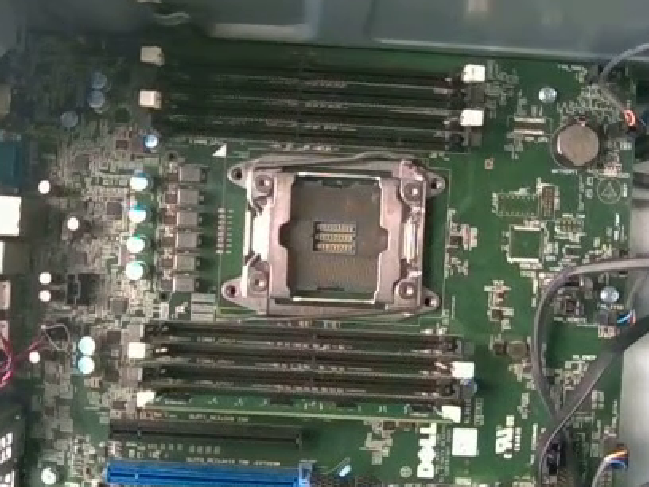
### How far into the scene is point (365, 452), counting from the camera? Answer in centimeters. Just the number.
30

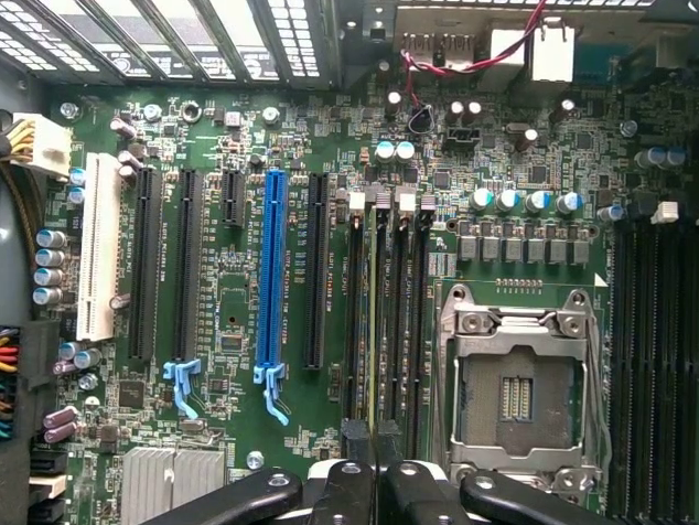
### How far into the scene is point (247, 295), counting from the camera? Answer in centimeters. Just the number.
21

